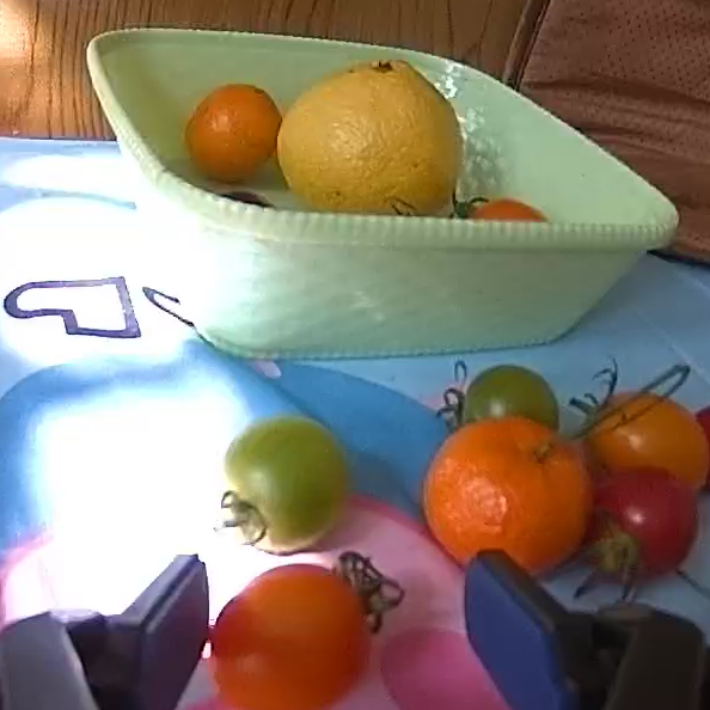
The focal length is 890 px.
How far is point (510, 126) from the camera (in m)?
0.356
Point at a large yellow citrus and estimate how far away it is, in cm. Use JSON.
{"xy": [369, 136], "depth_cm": 29.7}
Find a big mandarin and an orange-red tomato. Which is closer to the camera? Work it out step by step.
Big mandarin: at (506, 493), depth ~ 19.3 cm
Orange-red tomato: at (288, 642), depth ~ 15.3 cm
Compare the depths: 15.3 < 19.3
Closer: orange-red tomato
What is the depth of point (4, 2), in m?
0.350
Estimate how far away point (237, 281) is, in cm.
22.9
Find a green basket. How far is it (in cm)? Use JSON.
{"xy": [428, 286], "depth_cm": 24.5}
